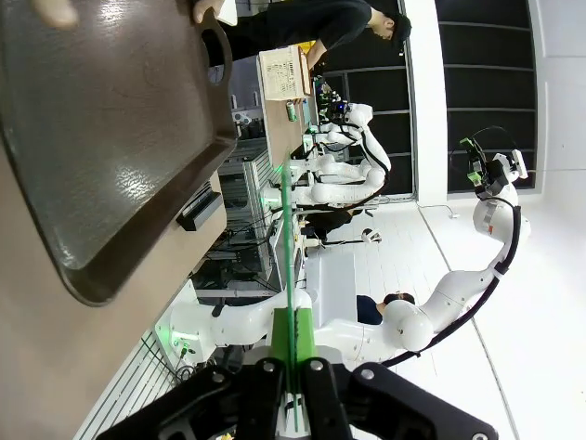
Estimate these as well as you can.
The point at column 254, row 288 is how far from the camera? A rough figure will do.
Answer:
Estimated at 2.55m.
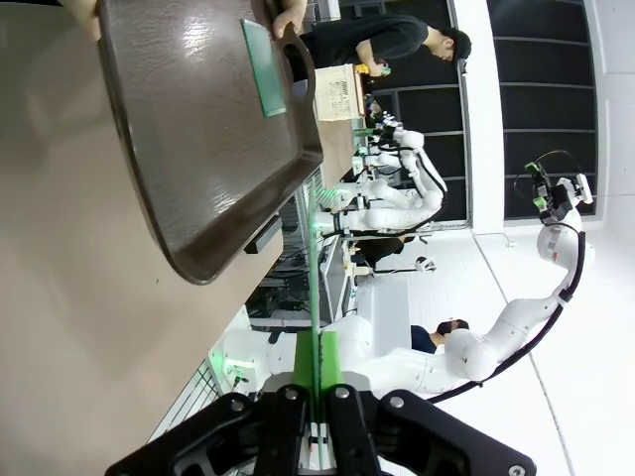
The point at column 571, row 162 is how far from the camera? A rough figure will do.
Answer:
Estimated at 5.06m.
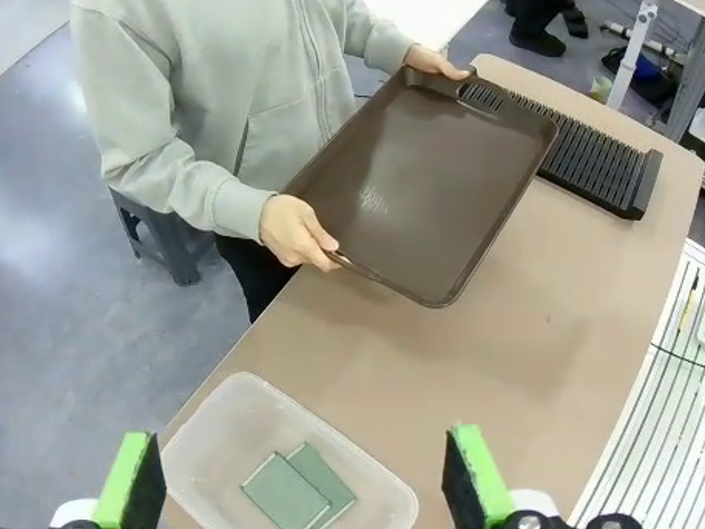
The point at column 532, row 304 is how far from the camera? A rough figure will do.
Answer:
Estimated at 0.91m.
